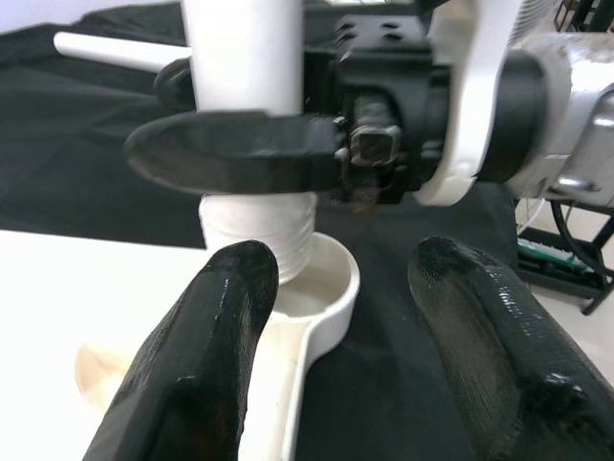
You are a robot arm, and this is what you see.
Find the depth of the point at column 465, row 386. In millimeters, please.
Roughly 71 millimeters.
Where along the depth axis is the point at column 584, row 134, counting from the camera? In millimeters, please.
Roughly 116 millimeters.
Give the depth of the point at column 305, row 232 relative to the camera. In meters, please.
Roughly 0.161 meters.
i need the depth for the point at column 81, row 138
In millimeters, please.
Roughly 353 millimeters.
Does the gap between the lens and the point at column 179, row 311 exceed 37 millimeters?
Yes.
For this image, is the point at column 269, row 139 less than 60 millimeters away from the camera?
No.
